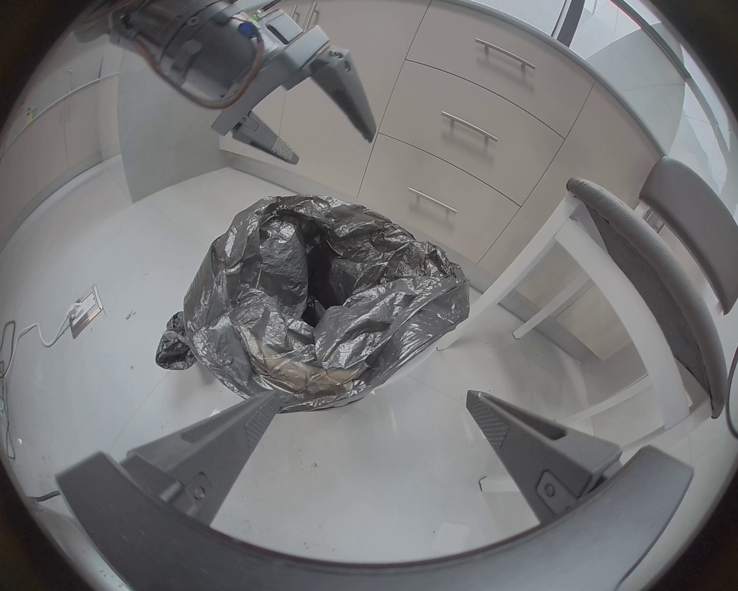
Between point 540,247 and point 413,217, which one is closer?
point 540,247

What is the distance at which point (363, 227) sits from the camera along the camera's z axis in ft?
0.809

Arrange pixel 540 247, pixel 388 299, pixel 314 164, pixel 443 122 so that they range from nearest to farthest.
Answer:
pixel 388 299, pixel 540 247, pixel 443 122, pixel 314 164

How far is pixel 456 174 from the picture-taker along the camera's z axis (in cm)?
46.4

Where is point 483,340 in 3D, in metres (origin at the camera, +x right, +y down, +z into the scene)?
(0.344, 0.136, 0.545)

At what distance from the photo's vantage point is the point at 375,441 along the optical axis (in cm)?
29.8

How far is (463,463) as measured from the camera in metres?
0.303

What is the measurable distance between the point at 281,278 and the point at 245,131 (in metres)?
0.150

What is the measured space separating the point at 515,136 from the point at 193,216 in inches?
38.38

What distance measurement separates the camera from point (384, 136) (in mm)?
470

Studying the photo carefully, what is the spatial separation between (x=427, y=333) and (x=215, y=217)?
2.400 ft

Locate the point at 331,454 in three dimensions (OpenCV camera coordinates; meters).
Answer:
(-0.062, 0.255, 0.264)

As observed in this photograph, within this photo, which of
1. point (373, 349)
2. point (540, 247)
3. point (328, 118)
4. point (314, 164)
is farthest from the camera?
point (314, 164)

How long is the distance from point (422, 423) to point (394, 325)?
324 mm

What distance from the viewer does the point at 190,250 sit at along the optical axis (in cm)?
42.1

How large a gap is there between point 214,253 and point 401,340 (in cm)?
15.2

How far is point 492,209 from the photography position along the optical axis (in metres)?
0.478

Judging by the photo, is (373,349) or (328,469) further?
(328,469)

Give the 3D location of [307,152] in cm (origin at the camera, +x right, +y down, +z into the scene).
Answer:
(-21.5, -49.3, 57.8)

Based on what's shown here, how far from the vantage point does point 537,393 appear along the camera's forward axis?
0.470 m

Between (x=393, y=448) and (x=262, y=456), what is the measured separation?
218 millimetres

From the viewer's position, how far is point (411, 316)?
0.442 feet

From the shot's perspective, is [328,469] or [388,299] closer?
[388,299]
